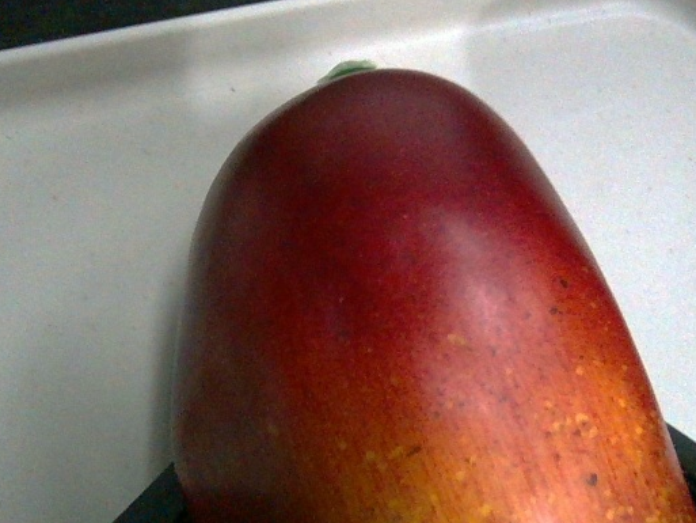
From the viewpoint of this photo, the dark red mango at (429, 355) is 2.3 in away.
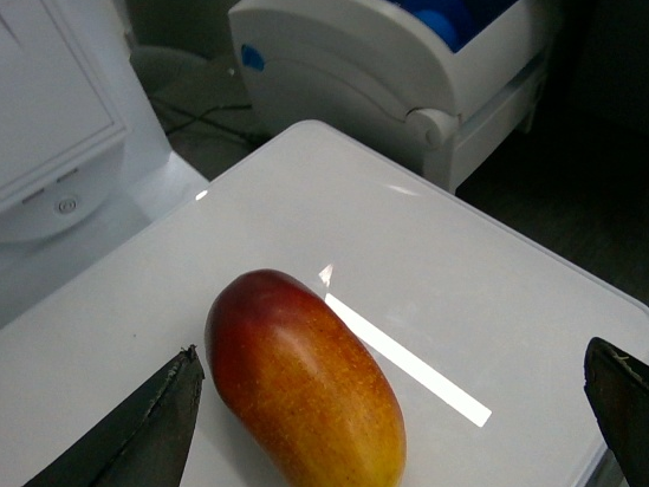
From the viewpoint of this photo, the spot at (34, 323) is 11.1 in away.
